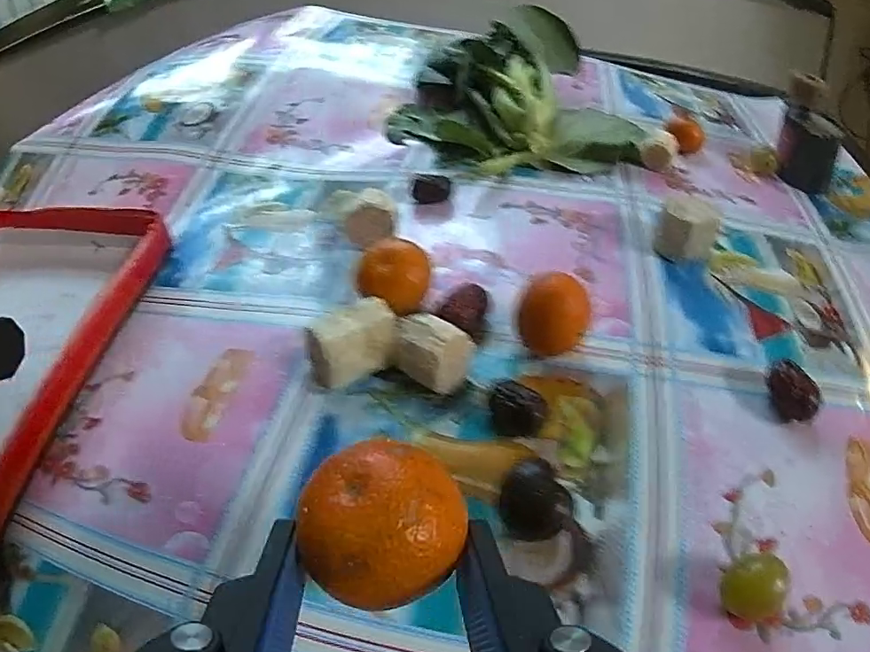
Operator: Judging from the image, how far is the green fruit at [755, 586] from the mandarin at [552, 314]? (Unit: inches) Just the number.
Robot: 4.9
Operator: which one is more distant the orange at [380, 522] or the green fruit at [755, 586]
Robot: green fruit
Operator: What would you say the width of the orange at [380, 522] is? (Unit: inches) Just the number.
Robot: 1.4
